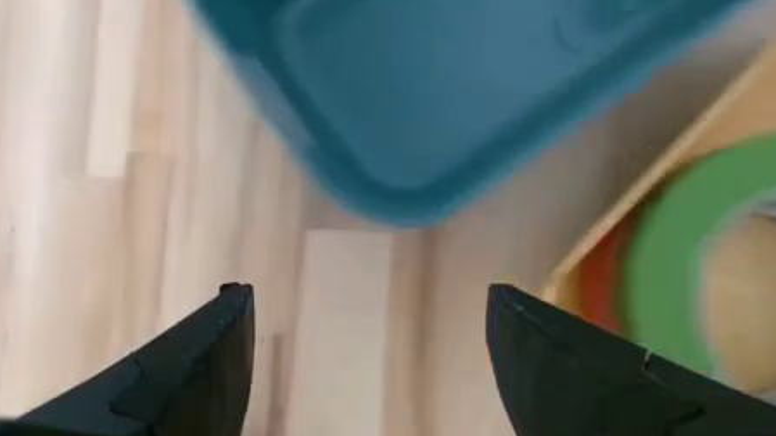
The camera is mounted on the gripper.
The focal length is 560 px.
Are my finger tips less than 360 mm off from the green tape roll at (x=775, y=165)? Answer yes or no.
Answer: Yes.
